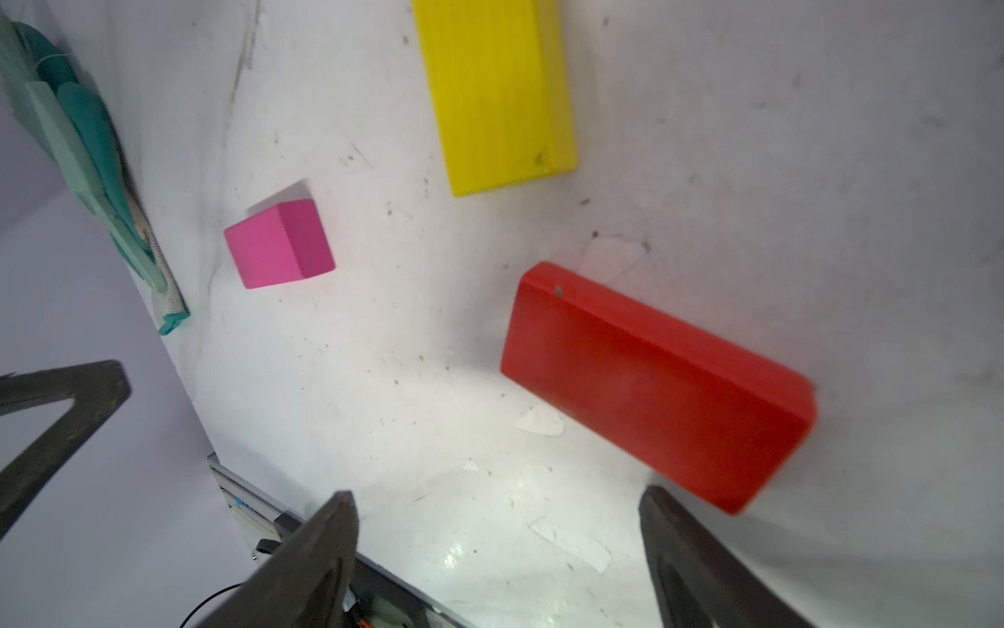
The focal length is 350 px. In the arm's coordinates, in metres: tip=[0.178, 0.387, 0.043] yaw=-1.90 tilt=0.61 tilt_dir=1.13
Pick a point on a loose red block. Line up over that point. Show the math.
Loose red block: pixel (659, 385)
Going straight down, the gripper lands at: (546, 443)
Offset right in the picture ≈ 0.031 m
Offset up in the picture ≈ 0.040 m
Picture right, in the arm's axes = (cos(yaw), sin(yaw)) = (cos(-1.90), sin(-1.90)) = (-0.323, -0.946)
Picture up, in the arm's axes = (-sin(yaw), cos(yaw)) = (0.946, -0.323)
Move = offset right · picture right + offset up · picture up = 0.031 · (-0.323, -0.946) + 0.040 · (0.946, -0.323) = (0.028, -0.042) m
New position = tip + move = (0.178, 0.387) + (0.028, -0.042) = (0.206, 0.345) m
Length of the move = √(0.028² + (-0.042)²) = 0.050 m
Lined up before moving (within 0.02 m)? 0.050 ≥ 0.02, so no
